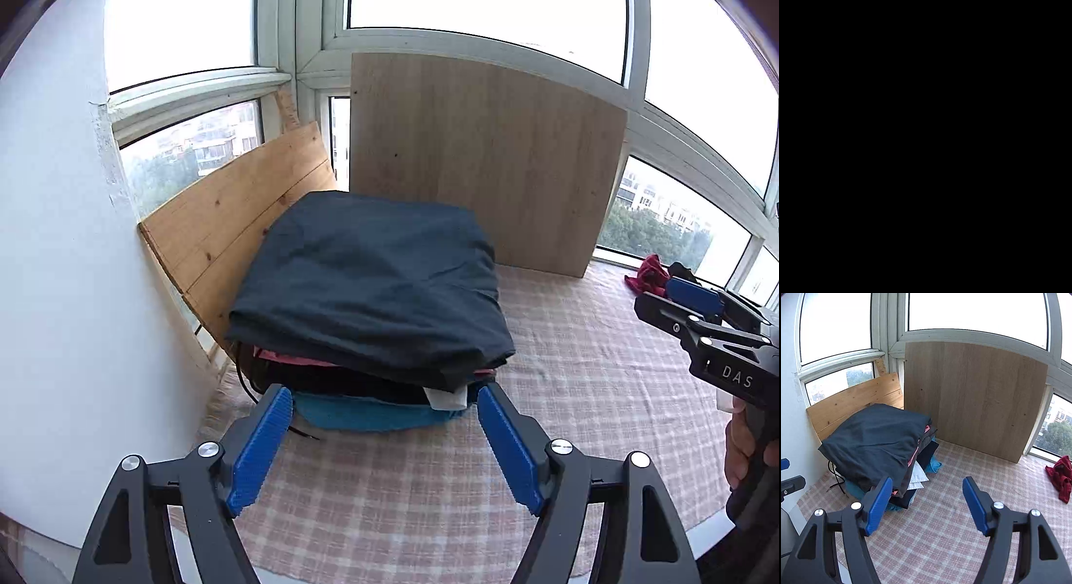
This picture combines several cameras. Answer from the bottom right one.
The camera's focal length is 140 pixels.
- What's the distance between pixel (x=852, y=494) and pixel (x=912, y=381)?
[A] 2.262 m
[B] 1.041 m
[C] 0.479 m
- C
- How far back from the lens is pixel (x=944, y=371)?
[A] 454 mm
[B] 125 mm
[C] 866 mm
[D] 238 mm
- A
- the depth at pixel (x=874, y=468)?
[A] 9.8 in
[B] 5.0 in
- A
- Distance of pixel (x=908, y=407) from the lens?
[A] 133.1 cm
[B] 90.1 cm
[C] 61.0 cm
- C
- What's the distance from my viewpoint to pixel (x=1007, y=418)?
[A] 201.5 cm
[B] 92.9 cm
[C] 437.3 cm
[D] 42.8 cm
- D
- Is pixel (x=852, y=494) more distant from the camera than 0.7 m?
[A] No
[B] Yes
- A
